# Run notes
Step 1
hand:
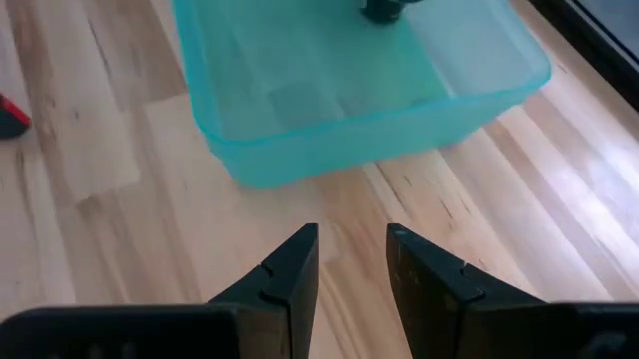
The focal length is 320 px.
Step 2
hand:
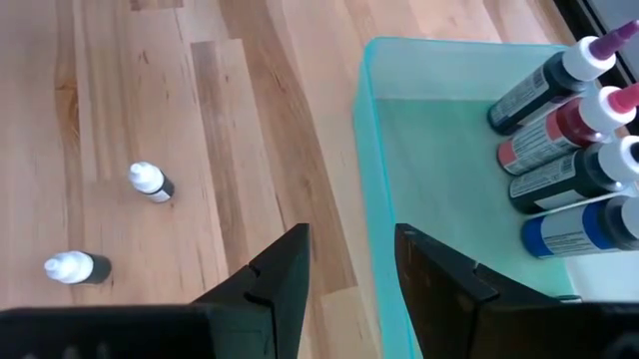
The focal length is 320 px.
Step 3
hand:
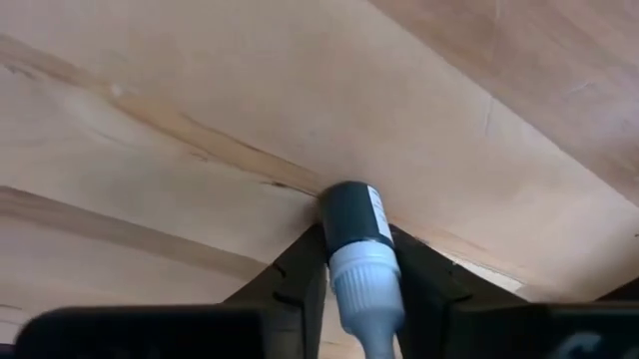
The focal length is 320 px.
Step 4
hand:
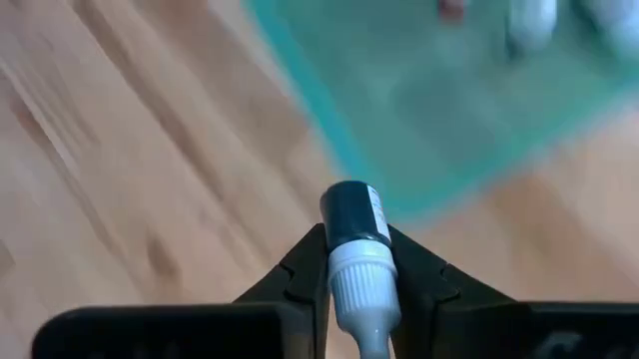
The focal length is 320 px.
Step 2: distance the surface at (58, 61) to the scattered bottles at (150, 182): 14.9 cm
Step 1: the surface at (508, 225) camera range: 20.7 cm
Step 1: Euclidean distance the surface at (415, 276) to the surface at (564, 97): 27.1 cm
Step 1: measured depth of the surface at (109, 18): 22.6 cm
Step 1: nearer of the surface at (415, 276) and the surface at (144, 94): The surface at (415, 276)
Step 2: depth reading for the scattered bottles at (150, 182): 20.3 cm
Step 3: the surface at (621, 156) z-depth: 10.8 cm
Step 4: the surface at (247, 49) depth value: 22.6 cm
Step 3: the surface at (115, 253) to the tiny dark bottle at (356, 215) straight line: 8.0 cm
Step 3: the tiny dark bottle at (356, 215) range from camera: 8.7 cm
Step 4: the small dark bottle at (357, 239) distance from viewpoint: 8.2 cm
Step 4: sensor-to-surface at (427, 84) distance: 19.5 cm
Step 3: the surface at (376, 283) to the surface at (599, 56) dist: 8.3 cm
